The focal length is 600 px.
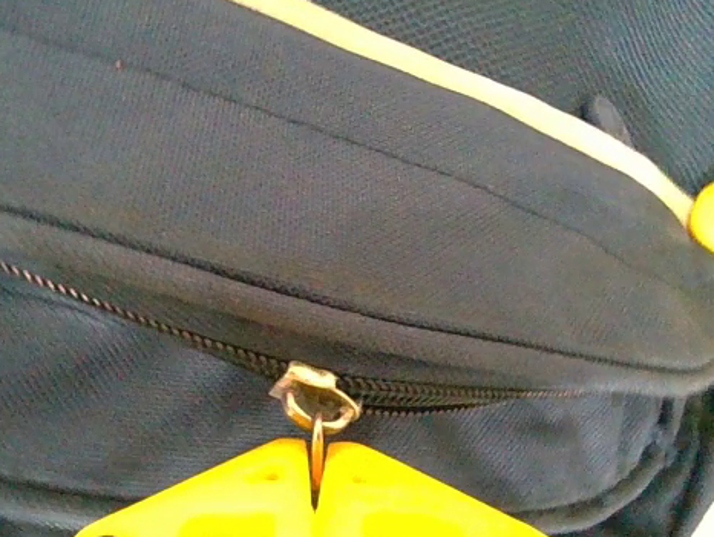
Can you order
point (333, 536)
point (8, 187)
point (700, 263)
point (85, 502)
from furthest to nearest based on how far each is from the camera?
point (700, 263) → point (85, 502) → point (8, 187) → point (333, 536)

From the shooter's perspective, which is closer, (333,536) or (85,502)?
(333,536)

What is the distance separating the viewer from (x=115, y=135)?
9.6 centimetres

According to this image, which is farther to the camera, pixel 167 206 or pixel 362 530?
pixel 167 206

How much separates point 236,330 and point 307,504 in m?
0.042

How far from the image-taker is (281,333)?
0.107 metres

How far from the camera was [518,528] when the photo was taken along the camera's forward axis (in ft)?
0.221

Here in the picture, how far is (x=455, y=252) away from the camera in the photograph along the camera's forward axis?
12.5 centimetres

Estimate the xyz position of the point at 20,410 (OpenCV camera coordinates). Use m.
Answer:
(-0.063, 0.026, 0.106)

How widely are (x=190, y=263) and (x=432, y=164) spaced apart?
0.054 m

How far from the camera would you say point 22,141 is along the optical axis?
0.090 metres

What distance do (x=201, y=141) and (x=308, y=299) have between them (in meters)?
0.033

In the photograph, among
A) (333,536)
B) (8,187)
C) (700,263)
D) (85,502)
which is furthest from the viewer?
(700,263)

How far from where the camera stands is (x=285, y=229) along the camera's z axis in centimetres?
10.6

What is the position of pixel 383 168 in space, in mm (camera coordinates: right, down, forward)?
(5, -19, 118)

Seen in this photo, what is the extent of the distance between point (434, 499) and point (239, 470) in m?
0.026

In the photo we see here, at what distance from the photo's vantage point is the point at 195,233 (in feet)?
0.324

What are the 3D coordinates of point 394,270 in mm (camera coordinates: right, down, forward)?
(7, 1, 117)

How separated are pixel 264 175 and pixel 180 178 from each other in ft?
0.049

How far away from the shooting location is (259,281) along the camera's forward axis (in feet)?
0.338

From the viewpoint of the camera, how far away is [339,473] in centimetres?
7.9

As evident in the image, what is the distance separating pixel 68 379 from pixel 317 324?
0.048 metres
